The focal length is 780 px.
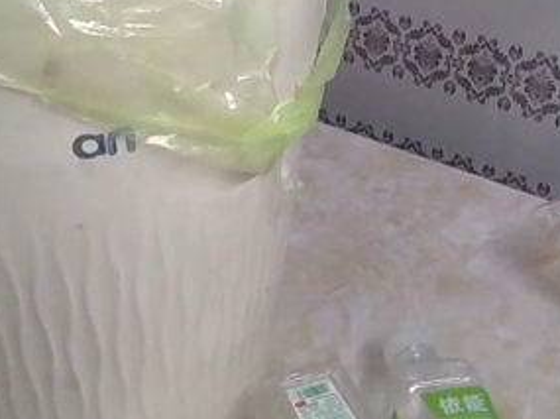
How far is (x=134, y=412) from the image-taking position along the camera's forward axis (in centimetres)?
39.1

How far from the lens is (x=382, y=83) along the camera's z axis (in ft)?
2.730

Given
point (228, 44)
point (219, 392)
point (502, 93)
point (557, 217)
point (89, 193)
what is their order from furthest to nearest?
1. point (502, 93)
2. point (557, 217)
3. point (219, 392)
4. point (89, 193)
5. point (228, 44)

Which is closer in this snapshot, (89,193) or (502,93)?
(89,193)

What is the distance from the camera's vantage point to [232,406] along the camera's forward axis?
1.455ft

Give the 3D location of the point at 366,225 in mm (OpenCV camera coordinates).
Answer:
(74, 13, 654)

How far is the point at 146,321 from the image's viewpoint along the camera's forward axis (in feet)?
1.167

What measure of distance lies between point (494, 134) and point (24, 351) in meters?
0.563

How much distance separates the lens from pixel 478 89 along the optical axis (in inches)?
30.41

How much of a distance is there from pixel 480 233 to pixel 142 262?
0.393m

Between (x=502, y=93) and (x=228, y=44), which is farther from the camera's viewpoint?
(x=502, y=93)

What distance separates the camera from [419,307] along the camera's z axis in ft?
1.876

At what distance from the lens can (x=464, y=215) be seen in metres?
0.675

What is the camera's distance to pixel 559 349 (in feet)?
1.776

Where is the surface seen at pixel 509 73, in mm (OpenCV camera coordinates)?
(227, -134, 745)

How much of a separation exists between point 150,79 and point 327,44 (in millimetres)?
95

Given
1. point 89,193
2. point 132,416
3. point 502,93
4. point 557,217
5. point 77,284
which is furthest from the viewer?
point 502,93

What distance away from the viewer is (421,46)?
0.786 m

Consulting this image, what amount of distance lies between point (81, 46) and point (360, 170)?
19.31 inches

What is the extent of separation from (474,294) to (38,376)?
0.342 meters

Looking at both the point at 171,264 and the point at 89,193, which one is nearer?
the point at 89,193

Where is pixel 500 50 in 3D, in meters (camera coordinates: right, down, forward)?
(0.216, -0.156, 0.740)

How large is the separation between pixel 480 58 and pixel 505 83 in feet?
0.118
